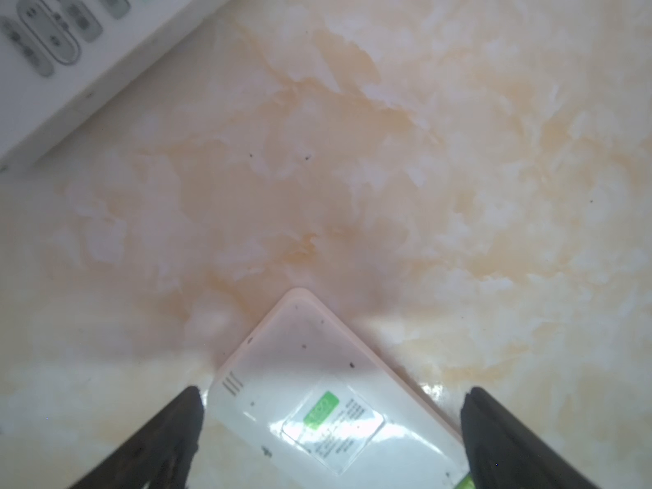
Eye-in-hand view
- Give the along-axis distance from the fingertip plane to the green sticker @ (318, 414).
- 1.4 centimetres from the fingertips.
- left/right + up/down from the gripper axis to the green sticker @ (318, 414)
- Move the gripper 0.5 centimetres left and 2.5 centimetres down.
